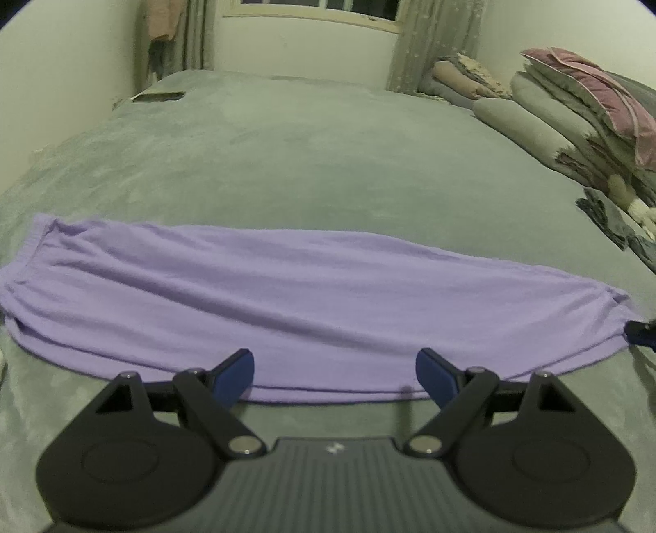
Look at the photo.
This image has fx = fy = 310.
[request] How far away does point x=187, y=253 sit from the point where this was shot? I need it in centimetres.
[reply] 21.1 cm
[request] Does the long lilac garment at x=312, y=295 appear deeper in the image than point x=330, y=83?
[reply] no
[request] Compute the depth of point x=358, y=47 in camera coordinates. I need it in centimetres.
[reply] 188.9 cm
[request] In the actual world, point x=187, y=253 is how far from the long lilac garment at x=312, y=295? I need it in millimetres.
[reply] 101 mm
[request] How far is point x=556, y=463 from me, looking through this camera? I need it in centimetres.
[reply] 4.3 cm
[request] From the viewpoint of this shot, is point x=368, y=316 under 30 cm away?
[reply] yes
